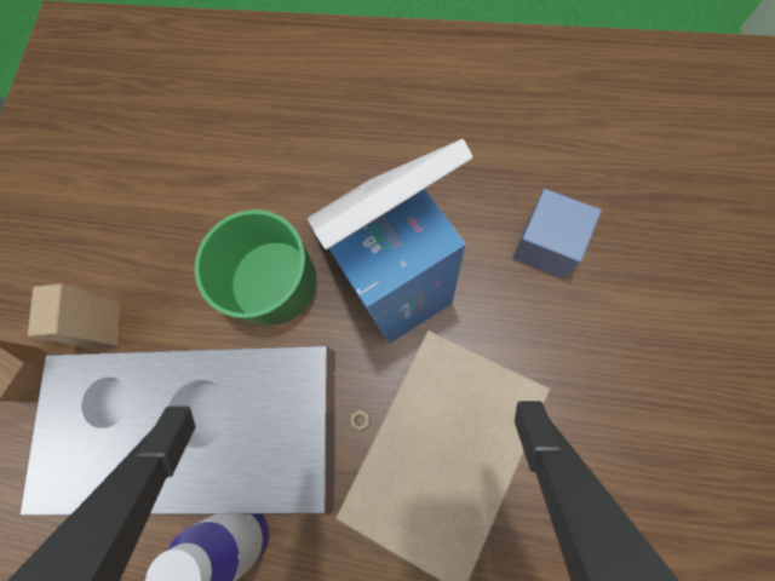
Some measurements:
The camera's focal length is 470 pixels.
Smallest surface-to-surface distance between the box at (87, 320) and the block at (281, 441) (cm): 0.9
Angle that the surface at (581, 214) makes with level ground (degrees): 0
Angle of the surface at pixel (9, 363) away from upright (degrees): 89
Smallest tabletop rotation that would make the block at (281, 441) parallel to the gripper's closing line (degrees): 0
